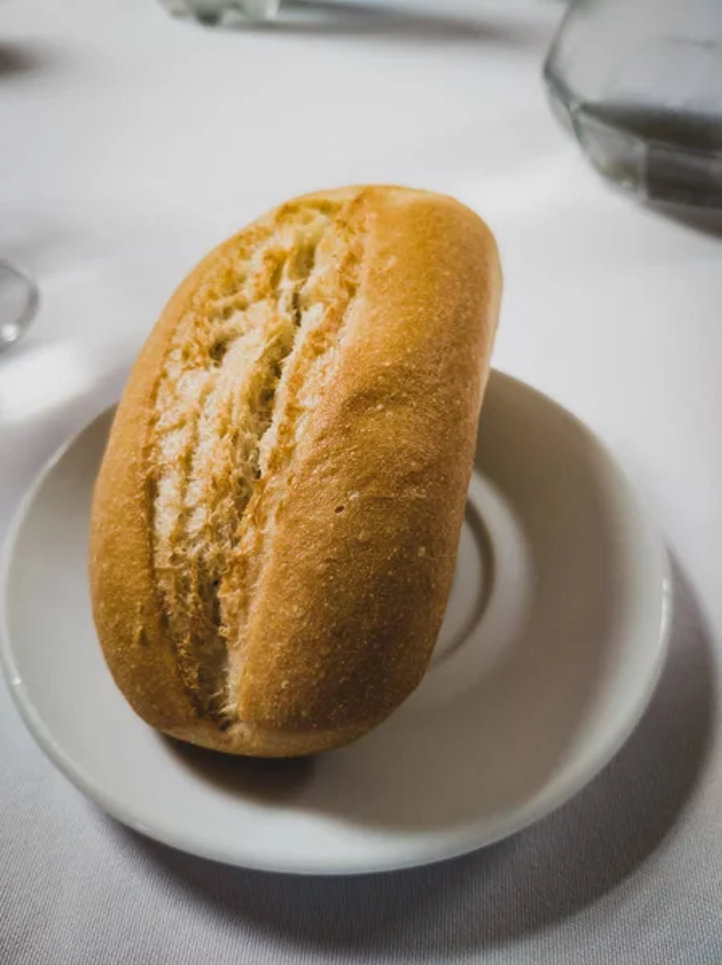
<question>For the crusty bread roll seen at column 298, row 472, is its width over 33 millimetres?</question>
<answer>yes</answer>
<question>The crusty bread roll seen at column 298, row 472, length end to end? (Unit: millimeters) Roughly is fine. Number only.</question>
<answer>120</answer>
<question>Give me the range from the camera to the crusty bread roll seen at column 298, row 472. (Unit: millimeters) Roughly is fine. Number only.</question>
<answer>278</answer>
